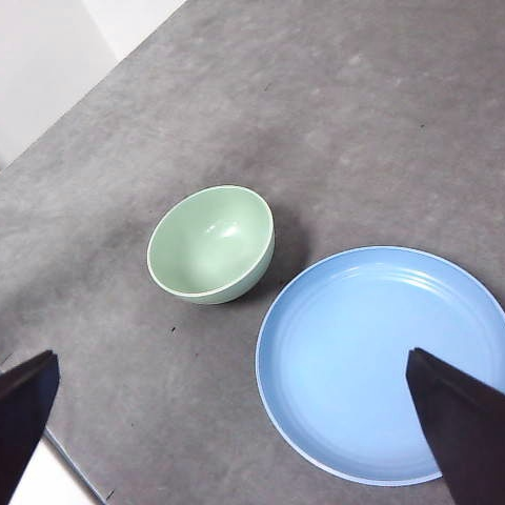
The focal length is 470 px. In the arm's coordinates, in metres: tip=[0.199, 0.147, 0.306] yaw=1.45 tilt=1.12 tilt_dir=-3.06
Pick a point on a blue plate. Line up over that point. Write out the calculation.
Blue plate: pixel (340, 331)
Going straight down, the gripper lands: below the image
Offset right in the image ≈ -0.004 m
Offset up in the image ≈ 0.159 m
Image right, in the arm's axes = (cos(yaw), sin(yaw)) = (cos(1.45), sin(1.45)) = (0.121, 0.993)
Image up, in the arm's axes = (-sin(yaw), cos(yaw)) = (-0.993, 0.121)
Move = offset right × image right + offset up × image up = -0.004 × (0.121, 0.993) + 0.159 × (-0.993, 0.121) = (-0.158, 0.015) m
Goal = tip + move = (0.199, 0.147) + (-0.158, 0.015) = (0.041, 0.162) m
Length of the move = √((-0.158)² + 0.015²) = 0.159 m
Lined up already (within 0.02 m)? 0.159 ≥ 0.02, so no
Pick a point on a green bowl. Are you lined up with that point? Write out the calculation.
Green bowl: pixel (210, 246)
Going straight down, the gripper lands: below the image
Offset right in the image ≈ -0.129 m
Offset up in the image ≈ 0.291 m
Image right, in the arm's axes = (cos(yaw), sin(yaw)) = (cos(1.45), sin(1.45)) = (0.121, 0.993)
Image up, in the arm's axes = (-sin(yaw), cos(yaw)) = (-0.993, 0.121)
Move = offset right × image right + offset up × image up = -0.129 × (0.121, 0.993) + 0.291 × (-0.993, 0.121) = (-0.305, -0.093) m
Goal = tip + move = (0.199, 0.147) + (-0.305, -0.093) = (-0.106, 0.054) m
Length of the move = √((-0.305)² + (-0.093)²) = 0.319 m
Lined up (within 0.02 m)? 0.319 ≥ 0.02, so no
